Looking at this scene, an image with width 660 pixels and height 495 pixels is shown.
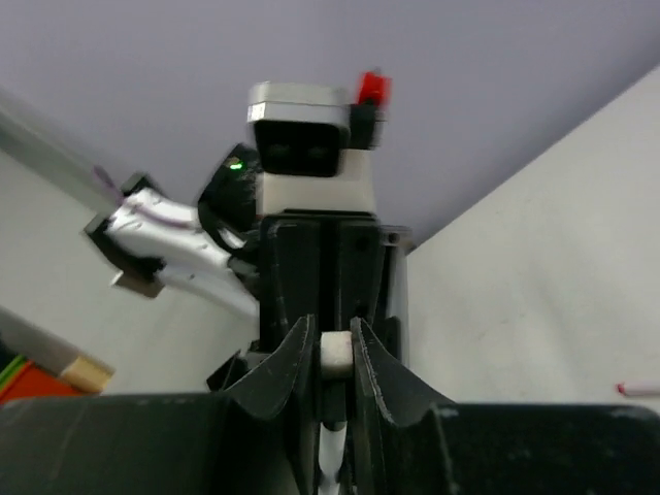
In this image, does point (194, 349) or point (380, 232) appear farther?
point (194, 349)

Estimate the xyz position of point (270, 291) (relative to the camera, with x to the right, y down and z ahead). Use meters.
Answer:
(-0.034, 0.019, 0.203)

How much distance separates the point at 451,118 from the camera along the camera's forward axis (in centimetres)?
63.2

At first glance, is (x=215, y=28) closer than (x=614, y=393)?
No

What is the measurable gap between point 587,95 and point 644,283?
35.9 centimetres

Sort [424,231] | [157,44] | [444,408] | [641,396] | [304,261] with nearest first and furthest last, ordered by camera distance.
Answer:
[444,408] < [304,261] < [641,396] < [157,44] < [424,231]

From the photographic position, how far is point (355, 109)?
177 millimetres

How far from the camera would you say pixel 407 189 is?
0.719 metres

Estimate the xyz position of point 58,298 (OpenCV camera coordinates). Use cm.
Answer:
(-74.0, 11.8, 106.0)

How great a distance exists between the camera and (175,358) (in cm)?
101.9

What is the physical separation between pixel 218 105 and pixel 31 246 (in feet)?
2.418

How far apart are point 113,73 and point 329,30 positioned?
354 millimetres

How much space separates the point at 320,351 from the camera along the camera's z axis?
0.111 metres

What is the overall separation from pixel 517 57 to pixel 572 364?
43.3 centimetres

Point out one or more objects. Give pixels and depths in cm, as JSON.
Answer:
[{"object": "red-tipped pen", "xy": [634, 388], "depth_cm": 31.1}]

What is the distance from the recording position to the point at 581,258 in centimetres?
42.2

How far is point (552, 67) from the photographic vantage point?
0.571 metres

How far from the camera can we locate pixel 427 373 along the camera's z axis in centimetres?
50.3
